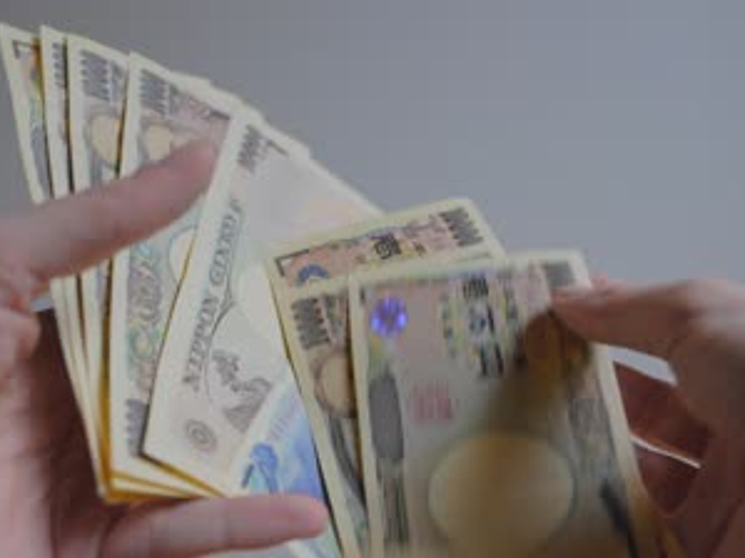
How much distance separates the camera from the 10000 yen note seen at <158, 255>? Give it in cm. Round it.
The depth is 42 cm.

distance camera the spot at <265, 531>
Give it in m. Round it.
Maybe 0.39 m.

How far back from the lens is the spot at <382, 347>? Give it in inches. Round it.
Estimated at 17 in.

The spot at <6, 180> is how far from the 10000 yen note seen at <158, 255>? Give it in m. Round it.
I'd say 0.18 m.

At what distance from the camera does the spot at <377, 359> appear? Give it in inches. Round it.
Its depth is about 17 in.

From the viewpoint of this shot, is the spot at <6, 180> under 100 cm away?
Yes

